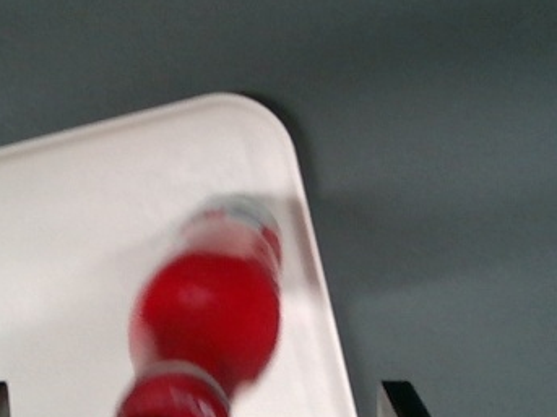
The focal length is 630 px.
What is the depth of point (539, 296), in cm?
31.3
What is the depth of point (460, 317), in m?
0.317
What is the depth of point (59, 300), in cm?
32.2
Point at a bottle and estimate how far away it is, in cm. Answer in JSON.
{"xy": [207, 312], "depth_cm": 20.2}
